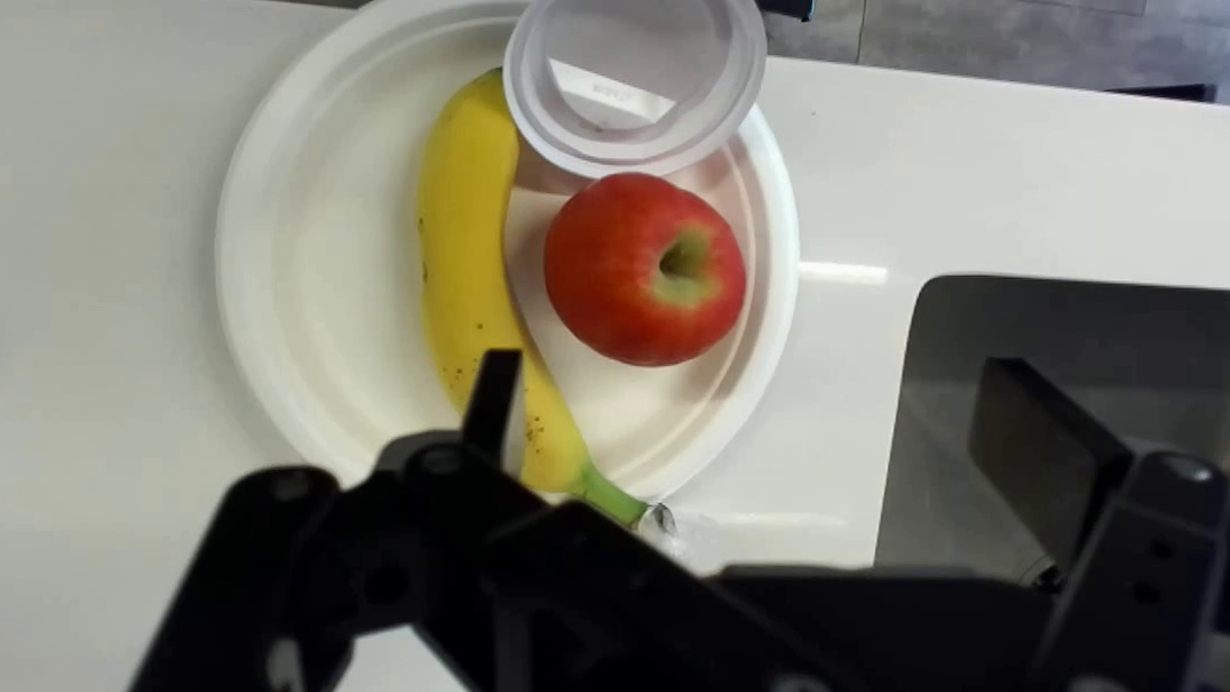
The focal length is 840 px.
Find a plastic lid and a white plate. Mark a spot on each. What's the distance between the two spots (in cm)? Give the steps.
Plastic lid: pixel (635, 52), depth ≈ 31.2 cm
White plate: pixel (315, 223), depth ≈ 32.5 cm
Difference in the image plane ≈ 13.8 cm
Depth difference = 32.5 - 31.2 = 1.3 cm
Distance = √(difference in the image plane² + depth difference²) = √(13.8² + 1.3²) = 13.9 cm
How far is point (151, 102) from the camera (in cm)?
31.2
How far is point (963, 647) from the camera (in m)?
0.085
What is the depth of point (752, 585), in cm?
9.4
